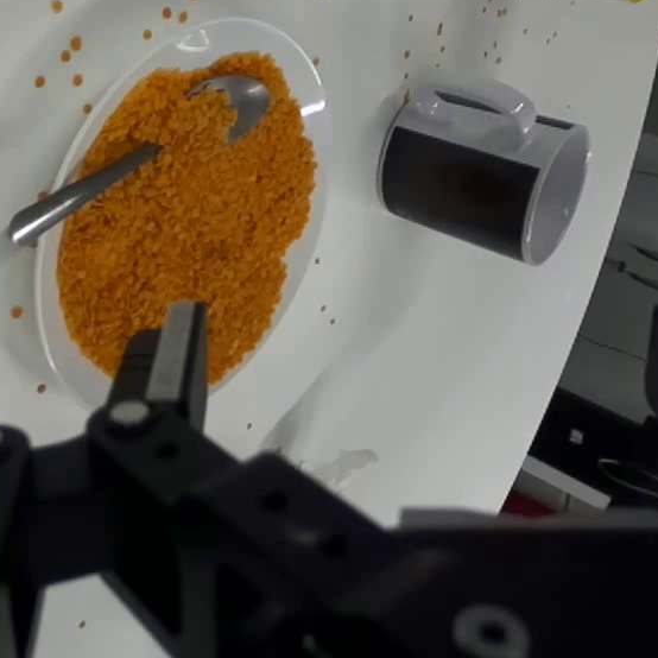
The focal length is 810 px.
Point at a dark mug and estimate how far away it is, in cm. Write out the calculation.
Pixel: (467, 171)
Edges: (388, 127), (579, 199)
Size in the image = √((579 − 388)² + (199 − 127)²) = 204 px
Real size ≈ 12.7 cm
Distance from the camera = focal length × real size / size in the image = 810 × 12.7 / 204 = 50.4 cm
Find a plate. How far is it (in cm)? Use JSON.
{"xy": [191, 44], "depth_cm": 32.7}
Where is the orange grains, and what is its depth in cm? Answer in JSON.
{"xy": [182, 241], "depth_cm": 36.1}
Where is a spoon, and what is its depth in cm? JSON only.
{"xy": [93, 190], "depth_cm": 30.0}
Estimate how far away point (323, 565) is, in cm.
8.1
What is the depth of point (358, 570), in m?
0.079
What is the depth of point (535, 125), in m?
0.459
